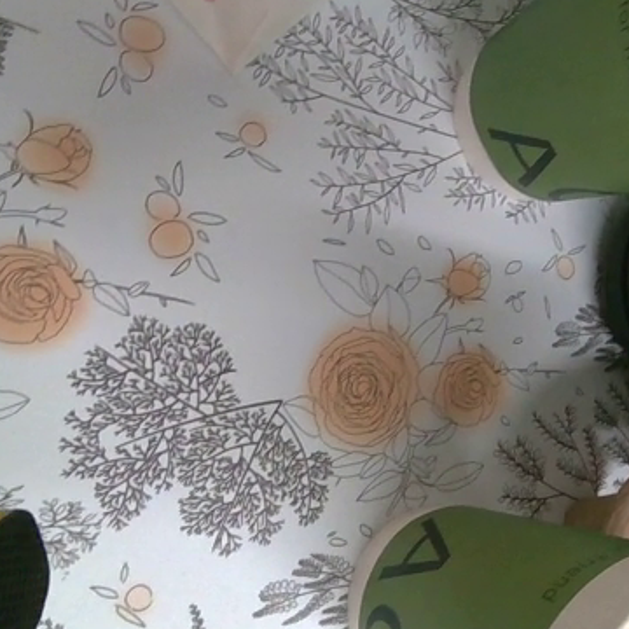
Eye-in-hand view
How far is the green cup at <481, 610> from the fingertips, broken down into sideways, up-down and forward-back (mm)? Roughly is fine. Just the number. Count left and up and forward as positive.
[-26, -63, +39]
